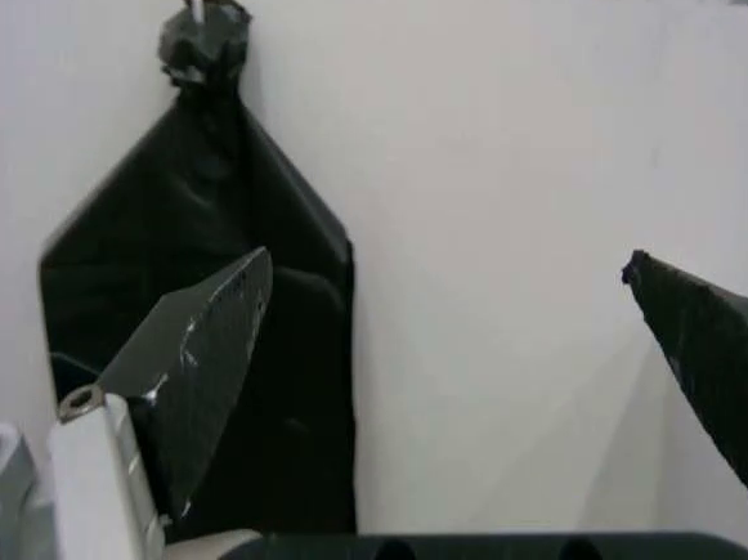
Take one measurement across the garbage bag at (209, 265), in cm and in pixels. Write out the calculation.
Physical size ≈ 28.5 cm
Edge pixels: (40, 273), (351, 259)
Size in the image = sqrt((351 - 40)^2 + (273 - 259)^2) = 311 px
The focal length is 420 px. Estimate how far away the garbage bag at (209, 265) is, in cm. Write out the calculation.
Distance from the camera = focal length * physical size / size in the image = 420 * 28.5 / 311 = 38.5 cm
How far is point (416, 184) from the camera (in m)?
0.421
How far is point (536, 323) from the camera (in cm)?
43.8
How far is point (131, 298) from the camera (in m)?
0.402
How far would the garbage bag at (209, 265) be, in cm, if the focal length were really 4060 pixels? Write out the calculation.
Distance from the camera = focal length * physical size / size in the image = 4060 * 28.5 / 311 = 372.1 cm
